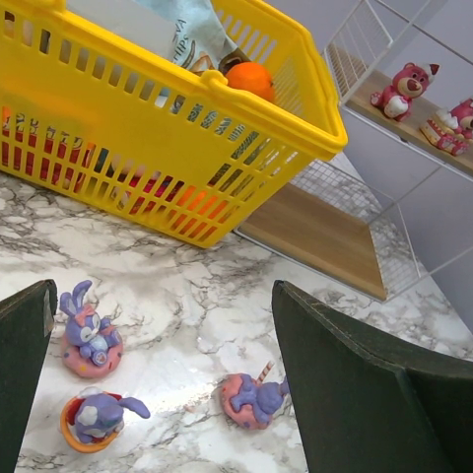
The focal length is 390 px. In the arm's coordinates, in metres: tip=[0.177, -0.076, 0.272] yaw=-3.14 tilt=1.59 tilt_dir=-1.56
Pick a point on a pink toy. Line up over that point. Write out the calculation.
Pink toy: at (414, 79)
Going straight down, the gripper lands at: (48, 446)
Gap right in the image ≈ 0.278 m
Gap up in the image ≈ 0.332 m
Image right, in the arm's axes = (cos(yaw), sin(yaw)) = (cos(-3.14), sin(-3.14)) = (-1.000, -0.002)
Image up, in the arm's axes = (-sin(yaw), cos(yaw)) = (0.002, -1.000)
Move = gap right * image right + gap up * image up = 0.278 * (-1.000, -0.002) + 0.332 * (0.002, -1.000) = (-0.277, -0.333) m
Goal = tip + move = (0.177, -0.076) + (-0.277, -0.333) = (-0.100, -0.409) m
Distance to move = sqrt((-0.277)^2 + (-0.333)^2) = 0.433 m
Lined up before the move (within 0.02 m)? 0.433 >= 0.02, so no
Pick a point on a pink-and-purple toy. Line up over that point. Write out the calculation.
Pink-and-purple toy: at (92, 342)
Going straight down, the gripper lands at: (48, 446)
Gap right in the image ≈ 0.017 m
Gap up in the image ≈ 0.086 m
Image right, in the arm's axes = (cos(yaw), sin(yaw)) = (cos(-3.14), sin(-3.14)) = (-1.000, -0.002)
Image up, in the arm's axes = (-sin(yaw), cos(yaw)) = (0.002, -1.000)
Move = gap right * image right + gap up * image up = 0.017 * (-1.000, -0.002) + 0.086 * (0.002, -1.000) = (-0.017, -0.086) m
Goal = tip + move = (0.177, -0.076) + (-0.017, -0.086) = (0.160, -0.162) m
Distance to move = sqrt((-0.017)^2 + (-0.086)^2) = 0.088 m
Lined up before the move (within 0.02 m)? 0.088 >= 0.02, so no
